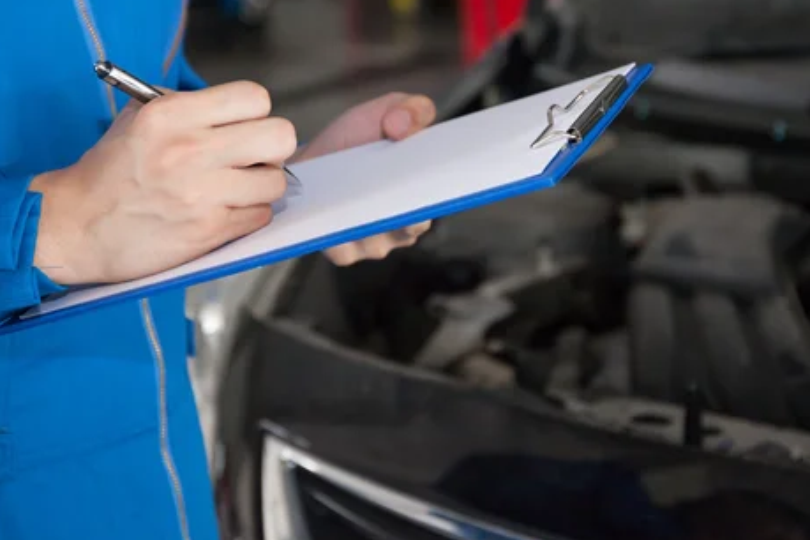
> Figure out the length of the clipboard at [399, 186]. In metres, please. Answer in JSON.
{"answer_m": 0.325}
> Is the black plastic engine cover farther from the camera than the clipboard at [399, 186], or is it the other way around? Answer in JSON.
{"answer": "black plastic engine cover"}
